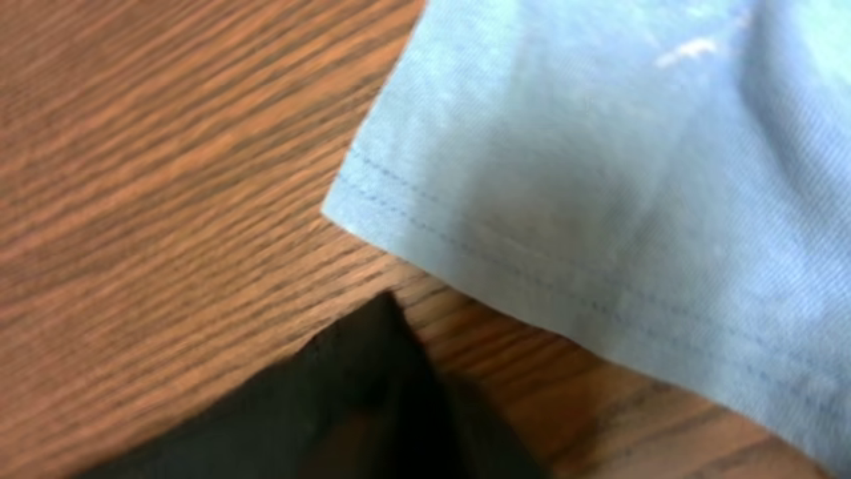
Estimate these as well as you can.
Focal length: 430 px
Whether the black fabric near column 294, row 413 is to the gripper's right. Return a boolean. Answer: False
